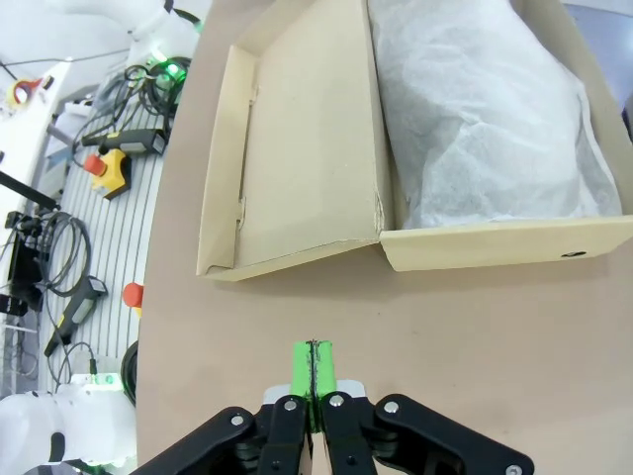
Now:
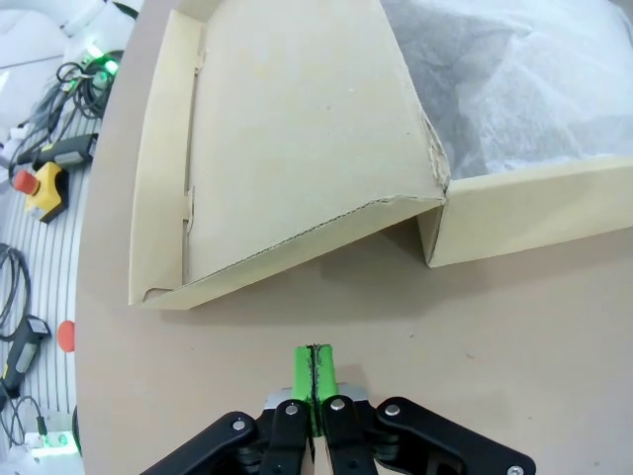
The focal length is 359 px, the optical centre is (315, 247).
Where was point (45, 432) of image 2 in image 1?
[95, 373]
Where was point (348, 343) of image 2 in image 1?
[338, 315]
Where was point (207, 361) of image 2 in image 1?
[244, 318]
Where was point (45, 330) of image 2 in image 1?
[103, 288]
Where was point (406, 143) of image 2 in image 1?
[367, 205]
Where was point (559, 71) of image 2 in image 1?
[486, 155]
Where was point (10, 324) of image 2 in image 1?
[67, 282]
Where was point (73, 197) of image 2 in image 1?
[135, 180]
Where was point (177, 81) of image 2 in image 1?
[236, 110]
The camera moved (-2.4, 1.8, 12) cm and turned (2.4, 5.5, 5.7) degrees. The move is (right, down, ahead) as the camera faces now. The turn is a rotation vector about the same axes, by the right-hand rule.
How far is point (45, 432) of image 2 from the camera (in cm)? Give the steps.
Same point in image 1: (95, 373)
Lens distortion: too large to triangulate
Depth ≈ 36.5 cm
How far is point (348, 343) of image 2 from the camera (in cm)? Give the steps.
Same point in image 1: (338, 315)
Lens distortion: small
With the camera's turn undone = (338, 315) rotated by (-2.4, -5.5, -5.7) degrees = (311, 330)
Disparity in x = 311 − 348 = -37 px
Pixels from centre = 311 − 315 = -4 px
Depth = (focal length × move right − pixels from centre × move ahead) / disparity = (359 × (-2.4) − (-4) × 12) / (-37) = (-861.6 − (-48)) / (-37) = -813.6 / (-37) = 22.0 cm
